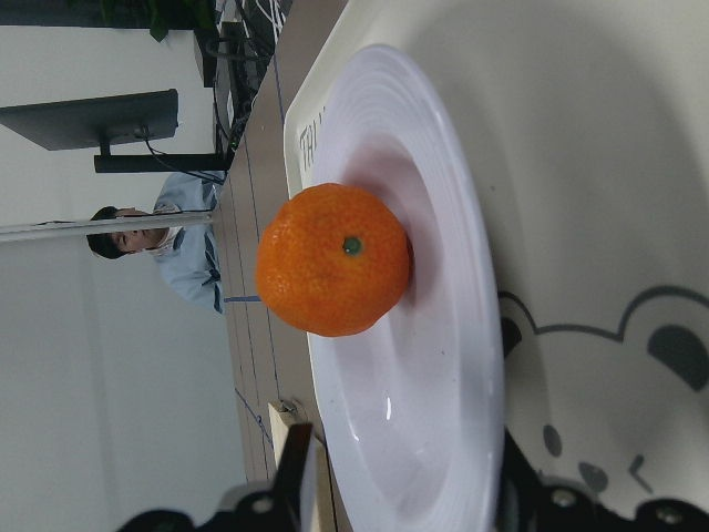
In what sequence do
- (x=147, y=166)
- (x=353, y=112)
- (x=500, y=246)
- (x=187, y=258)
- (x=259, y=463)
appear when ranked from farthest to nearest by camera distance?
(x=187, y=258)
(x=147, y=166)
(x=259, y=463)
(x=353, y=112)
(x=500, y=246)

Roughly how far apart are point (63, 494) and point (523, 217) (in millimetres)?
2500

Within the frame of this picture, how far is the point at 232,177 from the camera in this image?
905mm

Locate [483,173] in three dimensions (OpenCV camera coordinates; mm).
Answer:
(46, -33, 192)

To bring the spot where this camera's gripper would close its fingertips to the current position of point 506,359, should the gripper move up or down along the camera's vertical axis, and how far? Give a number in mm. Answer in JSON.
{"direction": "up", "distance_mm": 24}

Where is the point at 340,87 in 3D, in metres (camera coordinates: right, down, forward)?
(-0.010, -0.084, 0.244)

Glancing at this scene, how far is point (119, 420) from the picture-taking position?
2.18m

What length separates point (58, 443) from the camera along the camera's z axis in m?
2.10

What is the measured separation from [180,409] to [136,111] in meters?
1.59

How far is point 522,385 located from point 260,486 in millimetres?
104

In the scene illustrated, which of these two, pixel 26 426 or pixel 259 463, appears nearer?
pixel 259 463

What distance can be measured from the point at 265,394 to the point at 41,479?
5.965ft

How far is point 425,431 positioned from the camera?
235 millimetres

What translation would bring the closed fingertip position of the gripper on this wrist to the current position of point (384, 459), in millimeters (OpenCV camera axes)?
(1, 41, 103)

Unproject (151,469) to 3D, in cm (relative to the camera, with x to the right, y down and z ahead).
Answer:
(-90.7, 89.4, 220.7)

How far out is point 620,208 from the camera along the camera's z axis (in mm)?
136

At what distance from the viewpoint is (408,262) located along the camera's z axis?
228 mm

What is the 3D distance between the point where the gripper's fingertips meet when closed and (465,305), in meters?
0.05

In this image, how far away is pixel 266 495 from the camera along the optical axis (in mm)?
115

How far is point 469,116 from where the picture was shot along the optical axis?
0.20 meters

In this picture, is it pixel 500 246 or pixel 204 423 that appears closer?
pixel 500 246

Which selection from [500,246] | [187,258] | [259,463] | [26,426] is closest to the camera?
[500,246]

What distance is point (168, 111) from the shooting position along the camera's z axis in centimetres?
107.3

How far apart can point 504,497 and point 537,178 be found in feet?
0.32

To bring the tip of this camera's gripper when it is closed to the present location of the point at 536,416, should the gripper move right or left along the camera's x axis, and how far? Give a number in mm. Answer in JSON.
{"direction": "right", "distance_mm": 51}

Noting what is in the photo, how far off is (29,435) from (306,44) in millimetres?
2287
